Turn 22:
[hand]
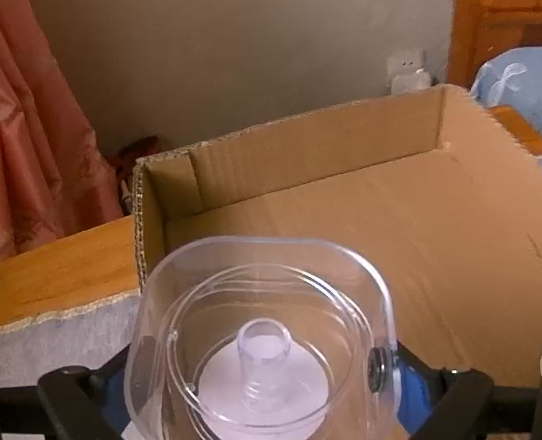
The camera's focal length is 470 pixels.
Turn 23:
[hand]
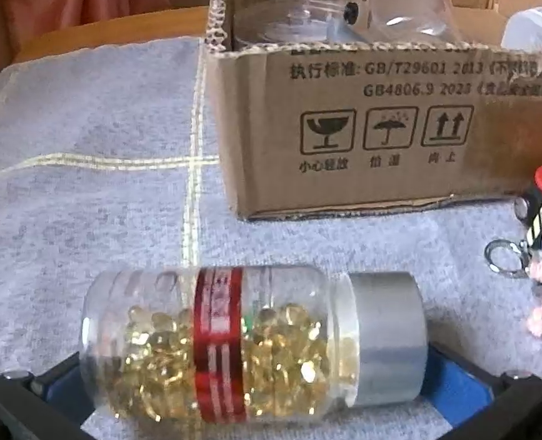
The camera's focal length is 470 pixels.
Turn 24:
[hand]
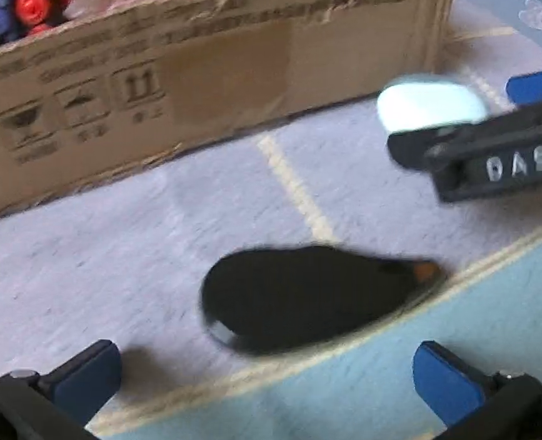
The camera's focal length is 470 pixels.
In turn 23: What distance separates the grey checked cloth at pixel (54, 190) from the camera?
20.4 centimetres
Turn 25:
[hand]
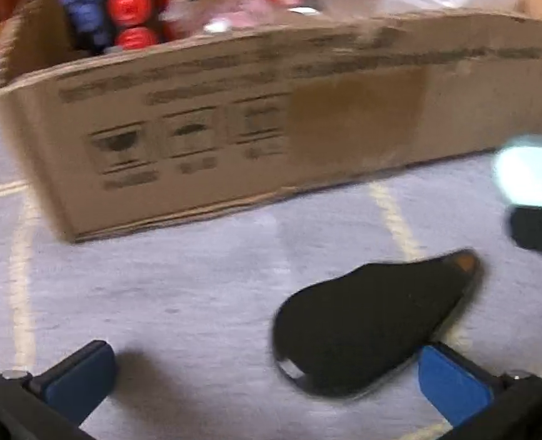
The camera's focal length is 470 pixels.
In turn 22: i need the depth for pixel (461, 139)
34.2 centimetres
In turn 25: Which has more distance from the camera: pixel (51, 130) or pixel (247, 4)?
Pixel (247, 4)
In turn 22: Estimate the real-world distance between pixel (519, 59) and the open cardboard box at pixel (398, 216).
53.7 centimetres
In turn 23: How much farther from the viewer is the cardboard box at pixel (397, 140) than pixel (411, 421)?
3.8 centimetres
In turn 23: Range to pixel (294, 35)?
26.7 centimetres
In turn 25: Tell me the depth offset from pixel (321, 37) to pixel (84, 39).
6.5 centimetres
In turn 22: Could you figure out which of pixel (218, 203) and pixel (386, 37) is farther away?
Pixel (386, 37)
